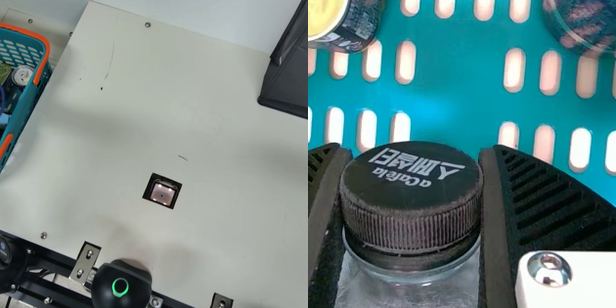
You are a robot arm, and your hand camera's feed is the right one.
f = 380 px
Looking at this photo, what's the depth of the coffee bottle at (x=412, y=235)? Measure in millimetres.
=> 96
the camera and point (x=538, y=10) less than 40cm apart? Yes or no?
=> yes
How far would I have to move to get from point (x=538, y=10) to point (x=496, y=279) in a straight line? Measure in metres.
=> 0.149
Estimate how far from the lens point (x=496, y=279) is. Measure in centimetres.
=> 7.6
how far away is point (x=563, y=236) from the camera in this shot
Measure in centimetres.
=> 8.6
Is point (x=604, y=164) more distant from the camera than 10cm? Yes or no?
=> yes
